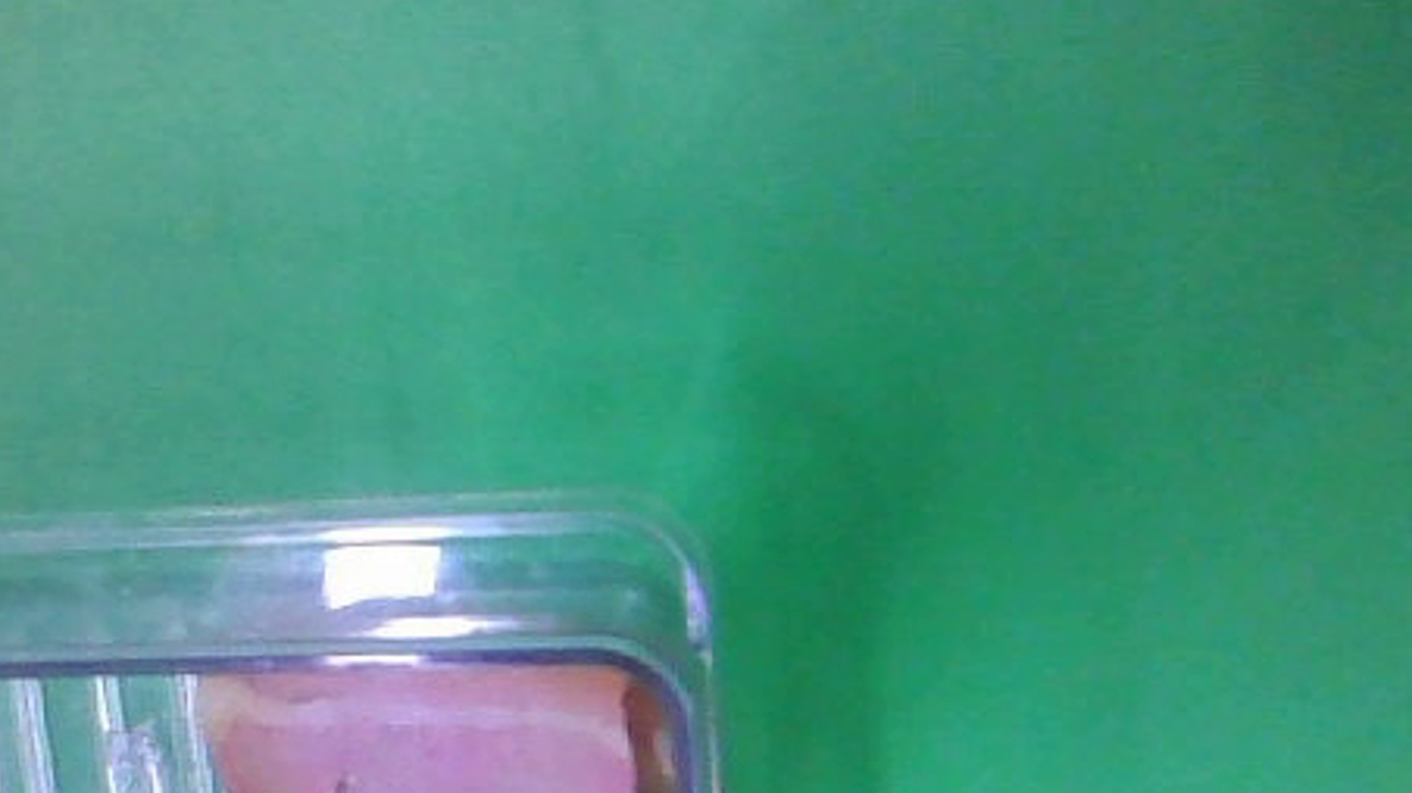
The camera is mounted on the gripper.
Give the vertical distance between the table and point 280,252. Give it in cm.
approx. 0.0 cm
